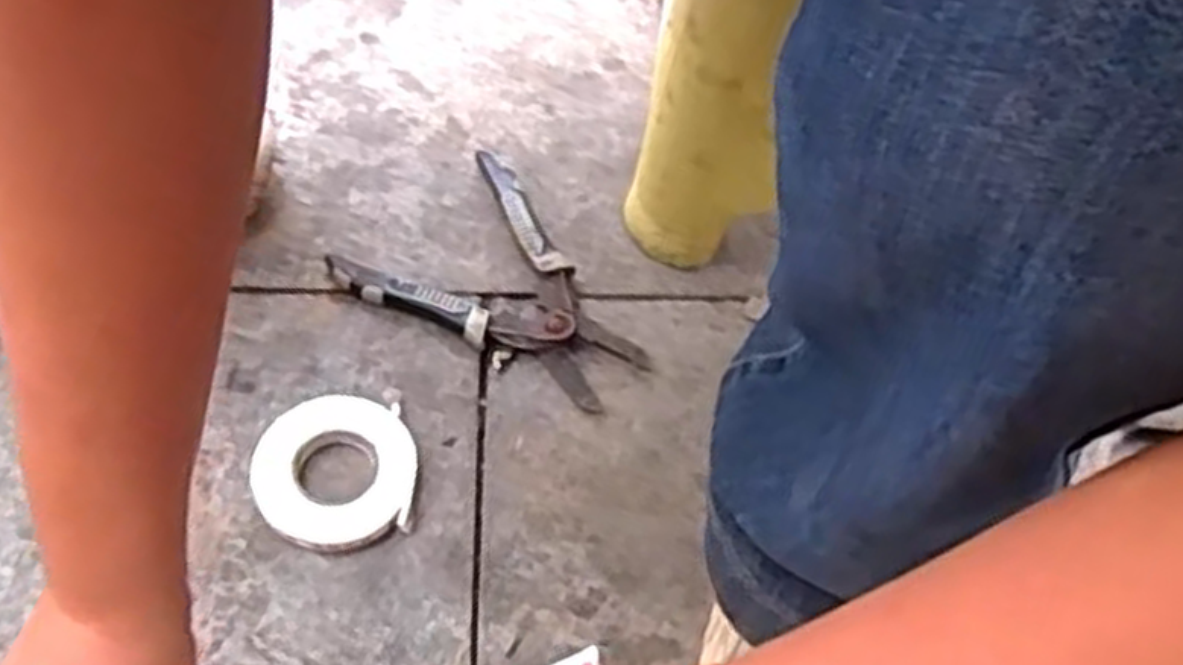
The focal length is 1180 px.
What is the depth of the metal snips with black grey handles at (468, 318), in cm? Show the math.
Edges: (478, 150), (639, 371)
Physical size ≈ 14.7 cm
Size in the image = sqrt((639 - 478)^2 + (371 - 150)^2) = 273 px
Distance from the camera = focal length * physical size / size in the image = 1180 * 14.7 / 273 = 63.5 cm
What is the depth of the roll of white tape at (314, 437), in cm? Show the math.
Edges: (247, 473), (419, 473)
Physical size ≈ 8.2 cm
Size in the image = 419 - 247 = 172 px
Distance from the camera = focal length * physical size / size in the image = 1180 * 8.2 / 172 = 56.3 cm
